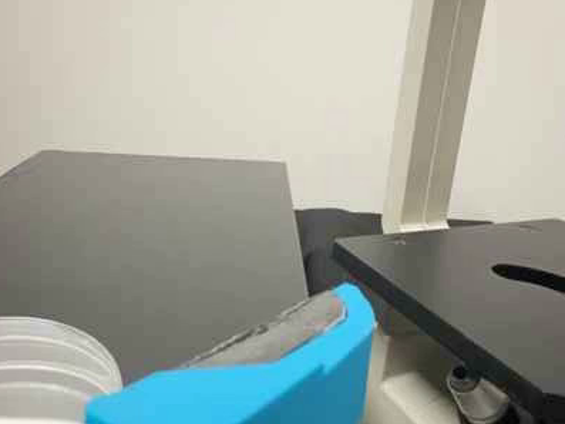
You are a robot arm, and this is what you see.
Point (208, 56) appears at a camera distance of 1.02 meters.
In this image, the depth of point (211, 170) is roughly 0.60 meters.
Going straight from point (282, 104) to point (551, 147) covers 0.47 meters.
The 3D distance between point (155, 265) and point (350, 218) comes to 0.69 meters.
The depth offset of point (350, 218) relative to point (174, 265) is 0.66 meters.
In the depth comparison of point (551, 147) and point (155, 265), the closer one is point (155, 265).
Between point (174, 265) and point (208, 56), the distance is 0.71 meters.
Seen from the camera, point (282, 104) lies at a depth of 1.04 meters.
